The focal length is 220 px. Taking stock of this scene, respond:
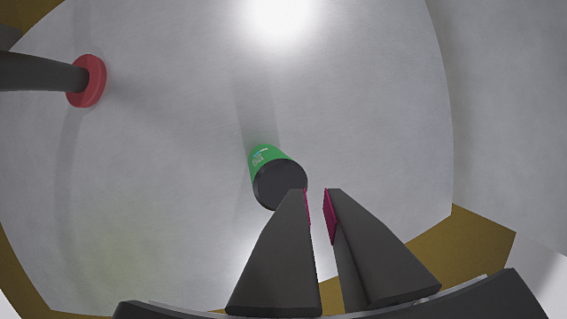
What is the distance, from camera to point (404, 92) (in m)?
0.357

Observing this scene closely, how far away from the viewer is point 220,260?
343mm

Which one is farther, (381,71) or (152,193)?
(381,71)

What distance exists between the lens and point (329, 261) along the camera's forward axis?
15.30 inches

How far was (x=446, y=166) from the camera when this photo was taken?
416mm

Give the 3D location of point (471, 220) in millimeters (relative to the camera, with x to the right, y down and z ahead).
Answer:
(2094, 675, 1710)

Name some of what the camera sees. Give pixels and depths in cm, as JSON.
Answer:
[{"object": "can", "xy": [274, 175], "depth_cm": 19.6}]

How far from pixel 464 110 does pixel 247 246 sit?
0.592 metres

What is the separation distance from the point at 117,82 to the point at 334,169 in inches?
15.18

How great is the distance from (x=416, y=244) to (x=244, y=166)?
1.847 metres

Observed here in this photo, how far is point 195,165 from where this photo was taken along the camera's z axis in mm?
308

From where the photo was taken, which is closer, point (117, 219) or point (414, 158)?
point (117, 219)

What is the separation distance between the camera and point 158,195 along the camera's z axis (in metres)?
0.304

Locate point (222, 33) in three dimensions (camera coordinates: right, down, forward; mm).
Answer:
(-91, -190, 280)

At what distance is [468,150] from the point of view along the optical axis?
42.6cm

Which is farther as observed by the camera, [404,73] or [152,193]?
[404,73]

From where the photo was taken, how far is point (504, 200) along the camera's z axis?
0.323 meters

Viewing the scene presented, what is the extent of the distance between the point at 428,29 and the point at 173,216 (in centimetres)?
63.0
